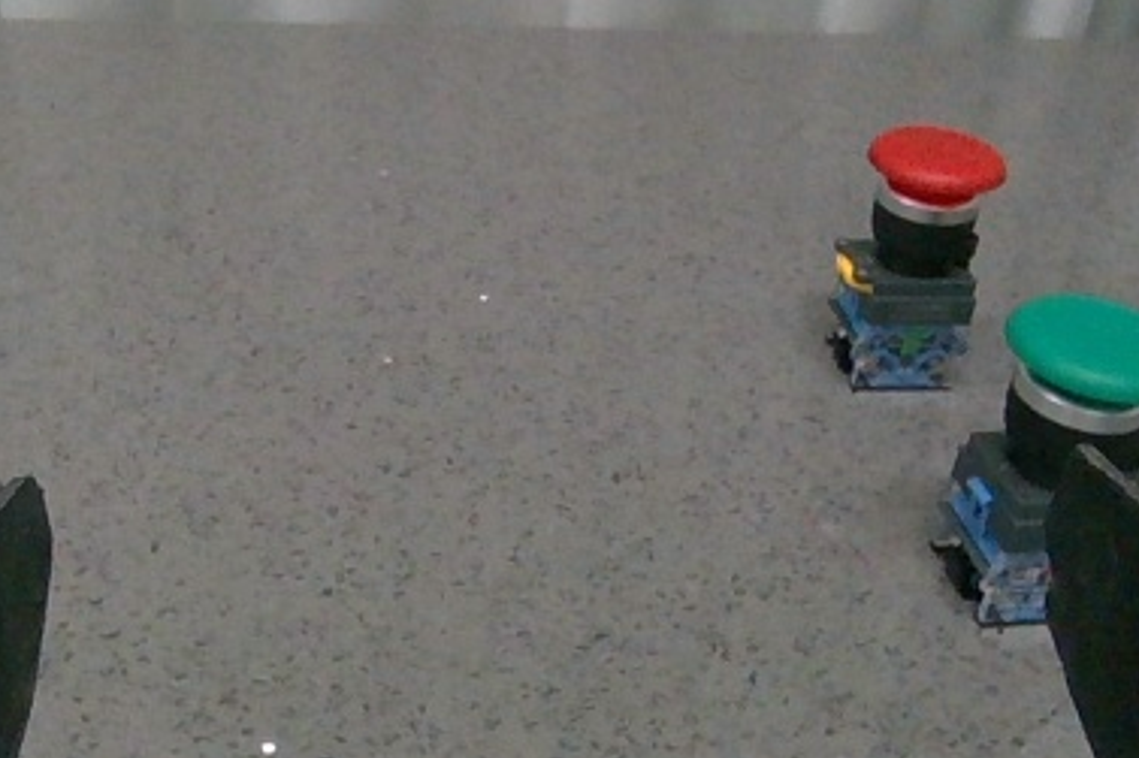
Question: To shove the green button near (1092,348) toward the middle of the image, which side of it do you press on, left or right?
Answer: right

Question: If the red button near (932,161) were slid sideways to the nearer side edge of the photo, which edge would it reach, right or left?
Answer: right

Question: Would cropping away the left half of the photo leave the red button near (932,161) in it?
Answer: yes

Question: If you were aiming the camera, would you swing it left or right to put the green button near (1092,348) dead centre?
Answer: right

